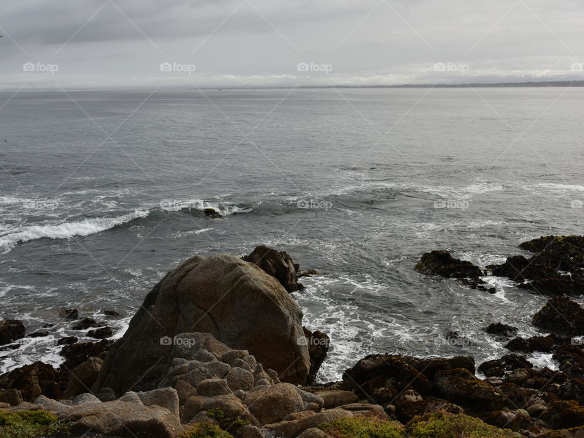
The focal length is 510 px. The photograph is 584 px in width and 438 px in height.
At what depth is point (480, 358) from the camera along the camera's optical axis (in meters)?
22.3

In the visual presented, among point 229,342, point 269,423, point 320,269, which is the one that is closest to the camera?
point 269,423

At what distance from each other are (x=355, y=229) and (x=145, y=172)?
107 ft

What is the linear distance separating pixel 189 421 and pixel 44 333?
16011 millimetres

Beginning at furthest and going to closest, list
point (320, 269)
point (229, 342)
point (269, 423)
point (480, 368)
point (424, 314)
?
point (320, 269) > point (424, 314) > point (480, 368) > point (229, 342) > point (269, 423)

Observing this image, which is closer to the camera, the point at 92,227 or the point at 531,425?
the point at 531,425

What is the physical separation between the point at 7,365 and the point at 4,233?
19.6 meters

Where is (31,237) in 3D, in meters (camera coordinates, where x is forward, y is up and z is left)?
(38.71, -1.43, 19.71)

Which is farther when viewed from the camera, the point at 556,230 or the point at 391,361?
the point at 556,230

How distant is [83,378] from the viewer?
1934cm

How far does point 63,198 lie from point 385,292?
34.6m

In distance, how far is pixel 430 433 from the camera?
1204 centimetres

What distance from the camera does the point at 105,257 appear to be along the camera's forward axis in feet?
117

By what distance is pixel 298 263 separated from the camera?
34.1m

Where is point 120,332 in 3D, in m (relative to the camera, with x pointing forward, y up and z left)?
(25.32, -5.64, 8.54)

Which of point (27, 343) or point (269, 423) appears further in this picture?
point (27, 343)

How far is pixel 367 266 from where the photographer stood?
3316 cm

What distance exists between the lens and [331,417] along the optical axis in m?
12.3

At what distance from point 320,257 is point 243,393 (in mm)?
21565

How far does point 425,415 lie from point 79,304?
2121cm

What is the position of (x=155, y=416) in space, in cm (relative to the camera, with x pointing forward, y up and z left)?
(1106, -430, 298)

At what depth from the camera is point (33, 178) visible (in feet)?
190

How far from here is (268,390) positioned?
1380cm
